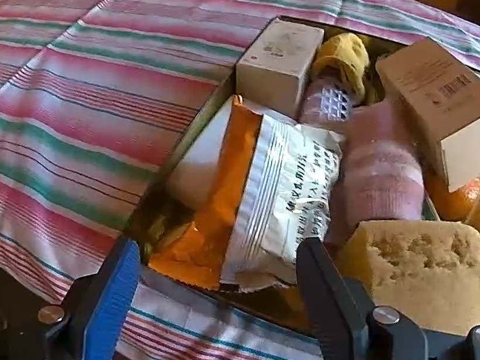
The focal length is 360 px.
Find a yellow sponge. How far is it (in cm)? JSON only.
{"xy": [343, 54], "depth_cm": 28.1}
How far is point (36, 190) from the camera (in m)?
0.264
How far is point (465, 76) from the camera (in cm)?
18.4
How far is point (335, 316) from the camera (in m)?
0.081
